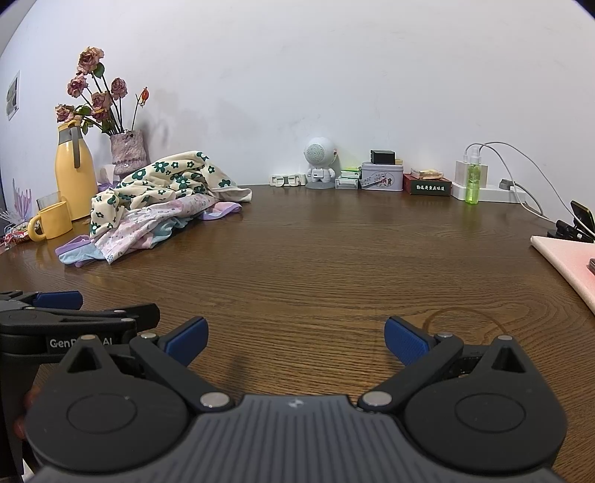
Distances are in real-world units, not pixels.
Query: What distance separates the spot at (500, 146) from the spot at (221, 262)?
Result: 721 mm.
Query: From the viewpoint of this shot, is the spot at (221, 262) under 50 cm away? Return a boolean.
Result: True
